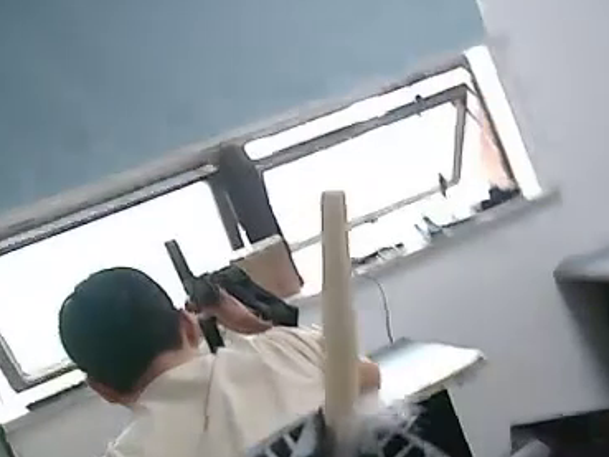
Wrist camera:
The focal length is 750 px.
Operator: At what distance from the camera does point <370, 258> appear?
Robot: Point <370, 258> sits about 241.4 cm away.
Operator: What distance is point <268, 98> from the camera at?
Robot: It's about 219.8 cm away.
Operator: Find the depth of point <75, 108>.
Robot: Estimated at 210.9 cm.
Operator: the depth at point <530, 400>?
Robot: It's 249.0 cm away.
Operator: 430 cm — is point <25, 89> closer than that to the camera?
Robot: yes
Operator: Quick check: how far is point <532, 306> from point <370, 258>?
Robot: It's about 59.3 cm.
